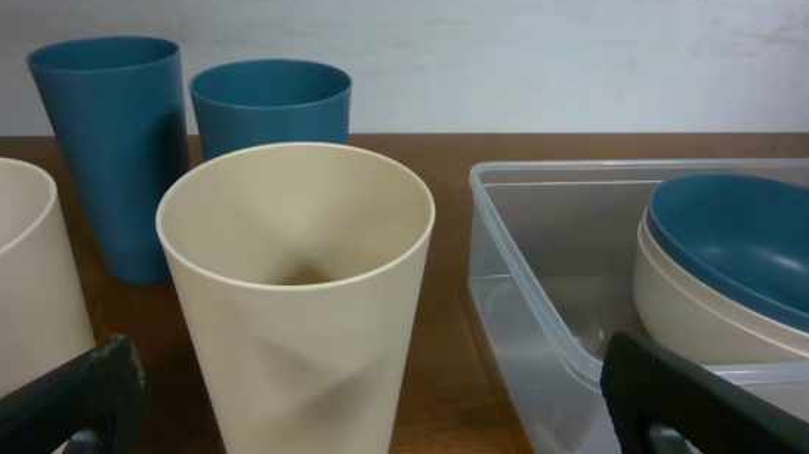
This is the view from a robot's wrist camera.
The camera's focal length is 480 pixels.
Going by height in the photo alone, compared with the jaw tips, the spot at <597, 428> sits lower.
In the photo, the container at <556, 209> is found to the right of the gripper.
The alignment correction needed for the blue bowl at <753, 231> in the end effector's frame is 28.4 cm right and 11.5 cm down.
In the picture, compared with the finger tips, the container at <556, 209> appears higher.
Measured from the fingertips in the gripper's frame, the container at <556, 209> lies 13.3 cm right, 9.9 cm down and 24.5 cm forward.
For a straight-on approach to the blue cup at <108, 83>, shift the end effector 15.8 cm left and 0.5 cm up.
